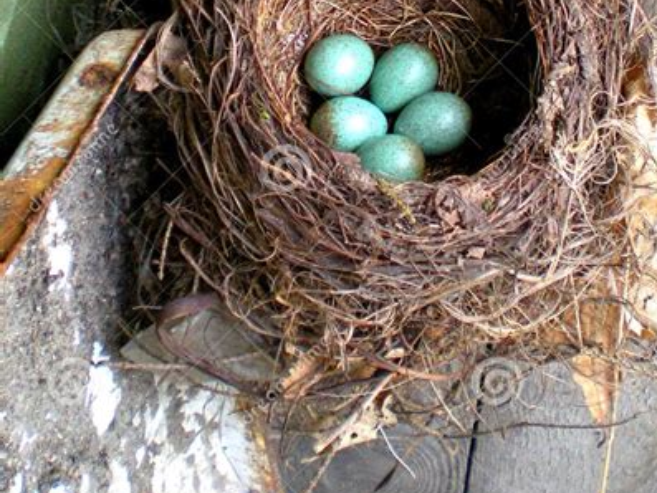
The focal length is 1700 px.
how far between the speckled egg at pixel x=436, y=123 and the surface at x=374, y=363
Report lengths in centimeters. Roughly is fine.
Around 11 cm.
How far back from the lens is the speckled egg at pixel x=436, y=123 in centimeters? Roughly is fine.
Around 64 cm.
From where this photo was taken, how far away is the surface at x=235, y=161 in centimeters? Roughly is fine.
Around 56 cm.
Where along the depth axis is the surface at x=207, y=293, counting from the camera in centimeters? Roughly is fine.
Around 59 cm.
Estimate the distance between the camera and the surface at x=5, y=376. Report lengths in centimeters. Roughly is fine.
Around 56 cm.
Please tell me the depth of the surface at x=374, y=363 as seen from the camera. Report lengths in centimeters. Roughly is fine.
Around 57 cm.
